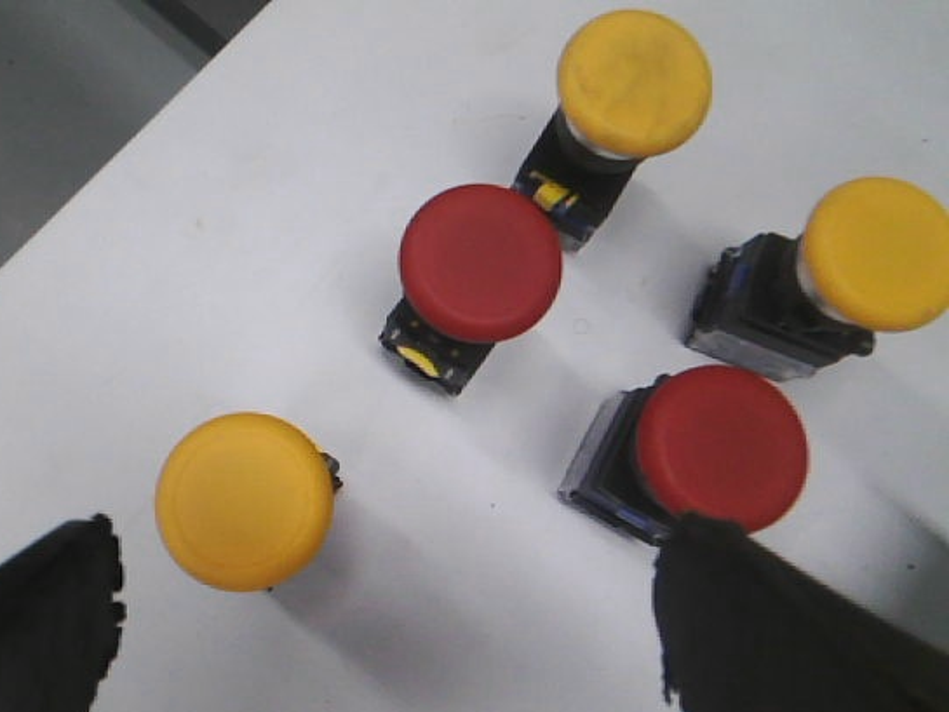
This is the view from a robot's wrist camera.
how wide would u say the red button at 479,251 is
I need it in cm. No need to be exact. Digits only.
4
